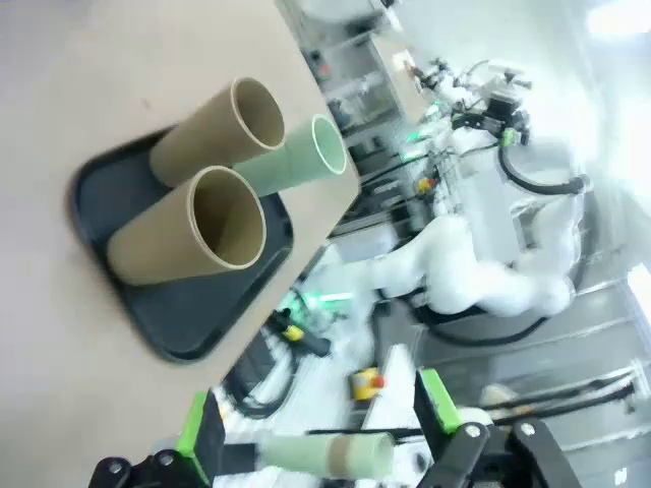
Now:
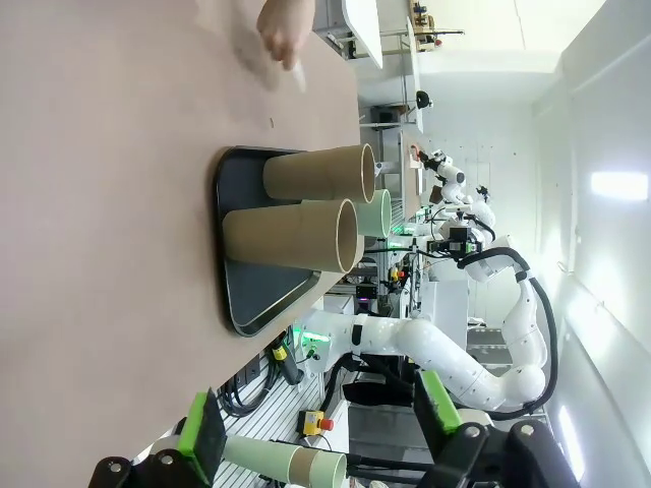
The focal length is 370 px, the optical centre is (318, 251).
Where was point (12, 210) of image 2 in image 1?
out of view
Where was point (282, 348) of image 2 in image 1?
[293, 327]
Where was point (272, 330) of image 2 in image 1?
[242, 332]
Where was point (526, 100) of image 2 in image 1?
out of view
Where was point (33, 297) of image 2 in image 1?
out of view
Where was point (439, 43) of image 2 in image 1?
out of view
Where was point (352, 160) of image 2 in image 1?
[222, 107]
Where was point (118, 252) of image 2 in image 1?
out of view
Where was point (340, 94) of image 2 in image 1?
[256, 27]
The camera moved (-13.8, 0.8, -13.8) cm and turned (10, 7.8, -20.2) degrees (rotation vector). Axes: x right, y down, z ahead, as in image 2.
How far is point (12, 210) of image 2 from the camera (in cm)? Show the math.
Same point in image 1: out of view, so can't triangulate
Depth by eye: about 19.2 cm
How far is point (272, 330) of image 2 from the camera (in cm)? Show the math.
Same point in image 1: (242, 332)
Lens distortion: small
Without the rotation = (242, 332) rotated by (-10, -7.8, 20.2) degrees = (145, 363)
Disparity in x = 145 - 272 = -127 px
Pixels from centre = 145 - 318 = -173 px
Depth = (focal length * move right - pixels from centre * move ahead) / disparity = (370 * (-13.8) - (-173) * (-13.8)) / (-127) = (-5106 - 2387.4) / (-127) = -7493.4 / (-127) = 59.0 cm
